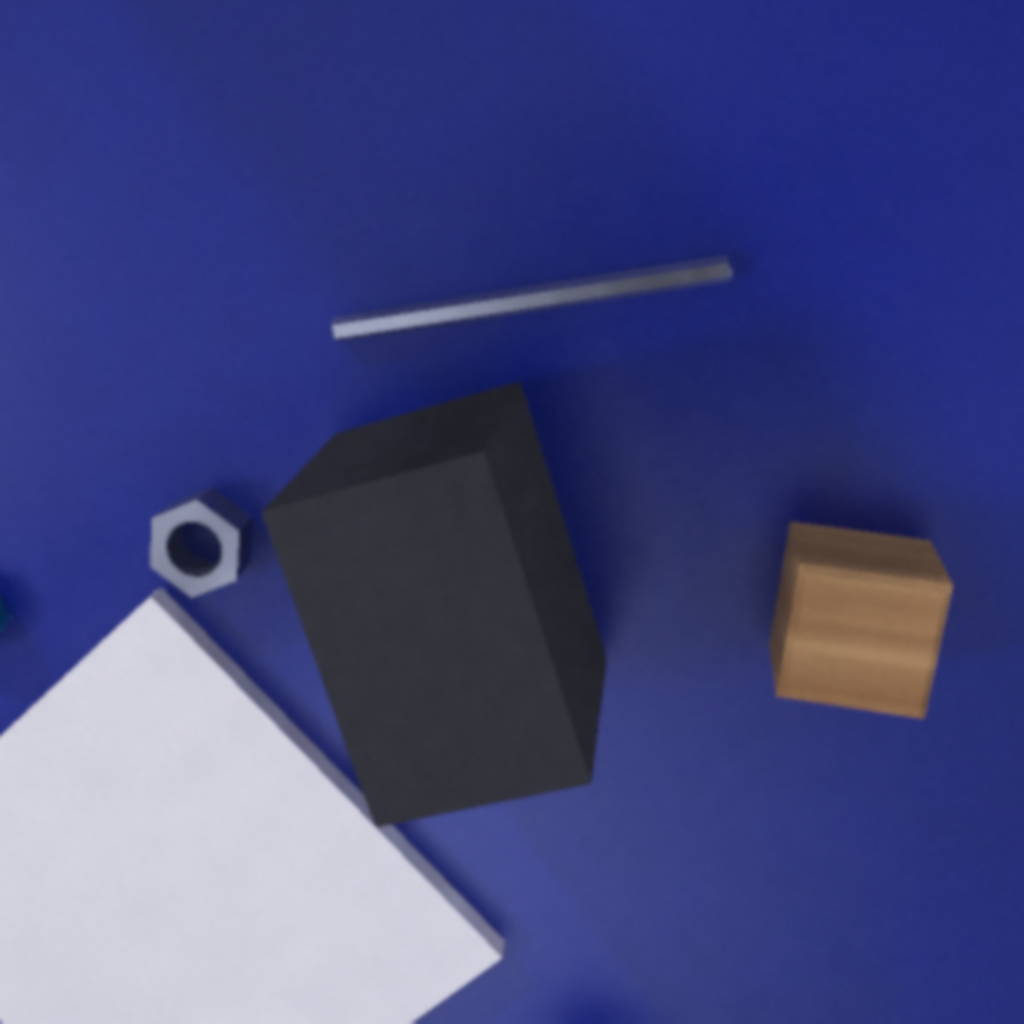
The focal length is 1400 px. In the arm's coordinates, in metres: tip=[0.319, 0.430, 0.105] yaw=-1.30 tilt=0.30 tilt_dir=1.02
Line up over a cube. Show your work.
Cube: pixel (859, 620)
Going straight down, the gripper lands at: (567, 339)
Error right in the picture ~ 0.049 m
Error up in the picture ~ -0.037 m
Picture right, in the arm's axes = (cos(yaw), sin(yaw)) = (cos(-1.30), sin(-1.30)) = (0.267, -0.964)
Picture up, in the arm's axes = (-sin(yaw), cos(yaw)) = (0.964, 0.267)
Move = error right * picture right + error up * picture up = 0.049 * (0.267, -0.964) + (-0.037) * (0.964, 0.267) = (-0.023, -0.057) m
Goal = tip + move = (0.319, 0.430) + (-0.023, -0.057) = (0.296, 0.373) m
Length of the move = sqrt((-0.023)**2 + (-0.057)**2) = 0.061 m
Lined up before moving (within 0.02 m)? 0.061 >= 0.02, so no
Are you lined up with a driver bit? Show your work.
Driver bit: pixel (534, 298)
Going straight down, the gripper lands at: (567, 339)
Error right in the picture ~ -0.005 m
Error up in the picture ~ 0.007 m
Picture right, in the arm's axes = (cos(yaw), sin(yaw)) = (cos(-1.30), sin(-1.30)) = (0.267, -0.964)
Picture up, in the arm's axes = (-sin(yaw), cos(yaw)) = (0.964, 0.267)
Move = error right * picture right + error up * picture up = -0.005 * (0.267, -0.964) + 0.007 * (0.964, 0.267) = (0.005, 0.007) m
Goal = tip + move = (0.319, 0.430) + (0.005, 0.007) = (0.324, 0.437) m
Length of the move = sqrt(0.005**2 + 0.007**2) = 0.009 m
Lined up (within 0.02 m)? 0.009 < 0.02, so yes
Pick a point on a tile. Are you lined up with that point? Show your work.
Tile: pixel (174, 859)
Going straight down, the gripper lands at: (567, 339)
Error right in the picture ~ -0.071 m
Error up in the picture ~ -0.105 m
Picture right, in the arm's axes = (cos(yaw), sin(yaw)) = (cos(-1.30), sin(-1.30)) = (0.267, -0.964)
Picture up, in the arm's axes = (-sin(yaw), cos(yaw)) = (0.964, 0.267)
Move = error right * picture right + error up * picture up = -0.071 * (0.267, -0.964) + (-0.105) * (0.964, 0.267) = (-0.120, 0.040) m
Goal = tip + move = (0.319, 0.430) + (-0.120, 0.040) = (0.199, 0.470) m
Length of the move = sqrt((-0.120)**2 + 0.040**2) = 0.126 m
Lined up (within 0.02 m)? 0.126 >= 0.02, so no
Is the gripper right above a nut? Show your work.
Nut: pixel (183, 559)
Going straight down, the gripper lands at: (567, 339)
Error right in the picture ~ -0.067 m
Error up in the picture ~ -0.044 m
Picture right, in the arm's axes = (cos(yaw), sin(yaw)) = (cos(-1.30), sin(-1.30)) = (0.267, -0.964)
Picture up, in the arm's axes = (-sin(yaw), cos(yaw)) = (0.964, 0.267)
Move = error right * picture right + error up * picture up = -0.067 * (0.267, -0.964) + (-0.044) * (0.964, 0.267) = (-0.060, 0.053) m
Goal = tip + move = (0.319, 0.430) + (-0.060, 0.053) = (0.259, 0.483) m
Length of the move = sqrt((-0.060)**2 + 0.053**2) = 0.080 m
Lined up (within 0.02 m)? 0.080 >= 0.02, so no
